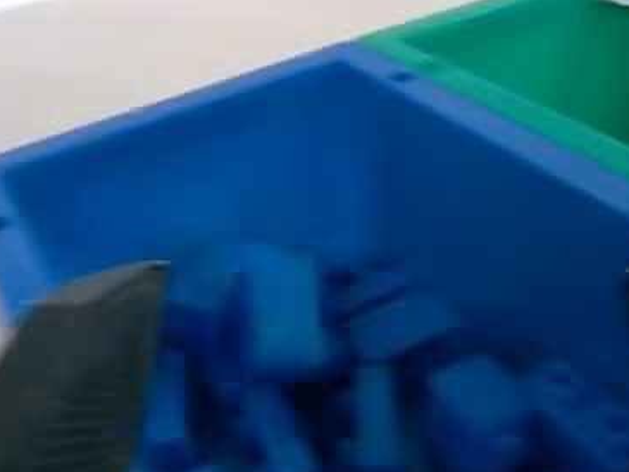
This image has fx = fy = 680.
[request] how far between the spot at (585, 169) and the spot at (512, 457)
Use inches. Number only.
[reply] 2.7
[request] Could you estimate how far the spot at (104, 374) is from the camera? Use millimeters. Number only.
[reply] 78
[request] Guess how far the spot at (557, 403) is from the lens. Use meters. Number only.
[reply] 0.158
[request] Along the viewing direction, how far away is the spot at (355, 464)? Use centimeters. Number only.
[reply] 16.9
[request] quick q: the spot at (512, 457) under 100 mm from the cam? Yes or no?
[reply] no
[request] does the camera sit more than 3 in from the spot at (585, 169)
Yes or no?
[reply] yes
